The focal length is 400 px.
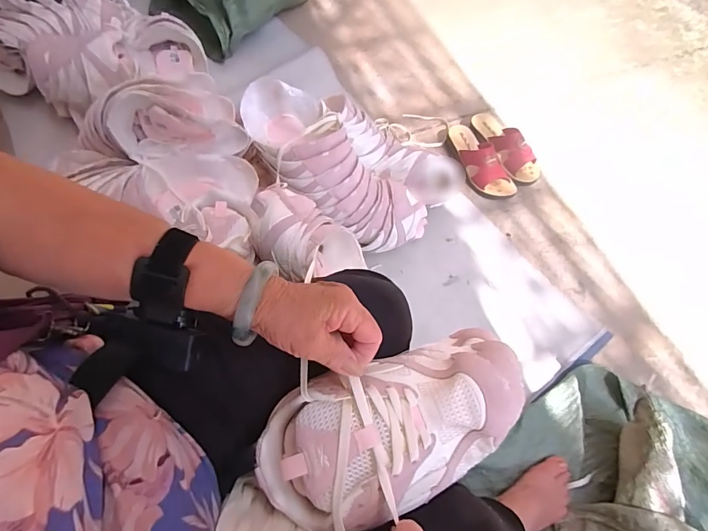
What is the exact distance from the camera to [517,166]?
943mm

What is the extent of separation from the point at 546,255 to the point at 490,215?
0.149 m

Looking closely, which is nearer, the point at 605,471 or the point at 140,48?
the point at 605,471

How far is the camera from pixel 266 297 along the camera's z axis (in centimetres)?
28.7

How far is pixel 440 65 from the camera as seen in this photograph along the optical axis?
112.9 centimetres

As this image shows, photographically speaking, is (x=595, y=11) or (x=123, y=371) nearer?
(x=123, y=371)

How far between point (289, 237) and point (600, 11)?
140.5cm

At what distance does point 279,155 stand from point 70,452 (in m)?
0.561

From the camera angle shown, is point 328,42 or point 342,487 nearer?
point 342,487

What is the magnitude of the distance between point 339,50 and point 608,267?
895 mm

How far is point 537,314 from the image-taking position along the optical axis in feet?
2.657

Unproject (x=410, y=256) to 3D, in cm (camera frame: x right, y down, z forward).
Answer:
(11.9, -1.8, 85.2)

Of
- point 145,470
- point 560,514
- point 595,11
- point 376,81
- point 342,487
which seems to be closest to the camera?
point 145,470

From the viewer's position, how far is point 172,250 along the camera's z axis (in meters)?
0.281

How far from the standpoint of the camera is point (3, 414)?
18.8cm

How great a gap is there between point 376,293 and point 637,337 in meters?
0.688

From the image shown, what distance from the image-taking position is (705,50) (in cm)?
123.3

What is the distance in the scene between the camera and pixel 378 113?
104.6cm

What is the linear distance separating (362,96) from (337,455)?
3.166ft

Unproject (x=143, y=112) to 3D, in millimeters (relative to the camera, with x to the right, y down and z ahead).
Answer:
(-373, -272, 711)

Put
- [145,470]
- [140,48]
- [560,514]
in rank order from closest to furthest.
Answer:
1. [145,470]
2. [560,514]
3. [140,48]

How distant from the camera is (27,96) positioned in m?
0.972

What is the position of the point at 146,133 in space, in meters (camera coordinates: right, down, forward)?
(-0.390, -0.249, 0.756)
